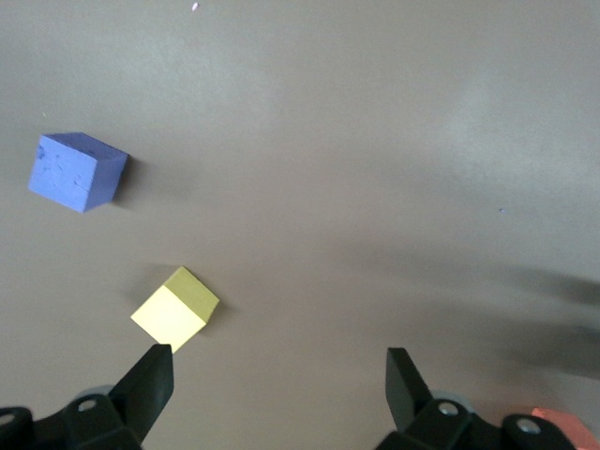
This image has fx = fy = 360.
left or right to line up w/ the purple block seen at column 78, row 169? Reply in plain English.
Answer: Relative to the end effector, the purple block seen at column 78, row 169 falls on the left.
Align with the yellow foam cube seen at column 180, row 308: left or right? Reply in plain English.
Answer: From the hand's current position, the yellow foam cube seen at column 180, row 308 is to the left.
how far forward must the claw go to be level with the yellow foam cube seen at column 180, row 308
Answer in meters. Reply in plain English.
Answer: The forward offset of the yellow foam cube seen at column 180, row 308 from the gripper's fingertips along the tool axis is 0.234 meters.
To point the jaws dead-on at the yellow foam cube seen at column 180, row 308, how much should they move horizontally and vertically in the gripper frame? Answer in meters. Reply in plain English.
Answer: To center the yellow foam cube seen at column 180, row 308 on the tool axis, the gripper moves 0.126 meters to the left and 0.047 meters down.
